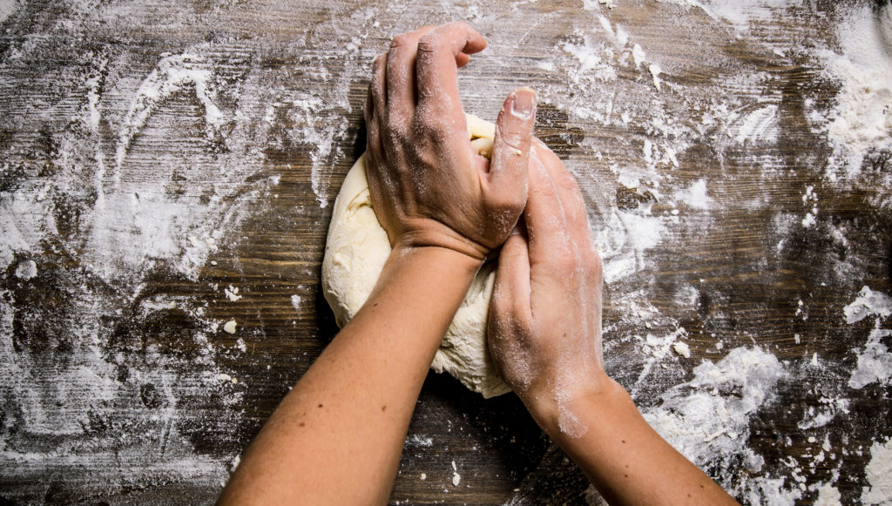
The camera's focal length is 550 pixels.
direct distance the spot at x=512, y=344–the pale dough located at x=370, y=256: 4 inches
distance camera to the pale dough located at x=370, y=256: 15 inches
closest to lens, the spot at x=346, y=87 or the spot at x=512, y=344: The spot at x=512, y=344
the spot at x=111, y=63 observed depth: 17 inches
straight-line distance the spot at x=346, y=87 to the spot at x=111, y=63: 7 inches
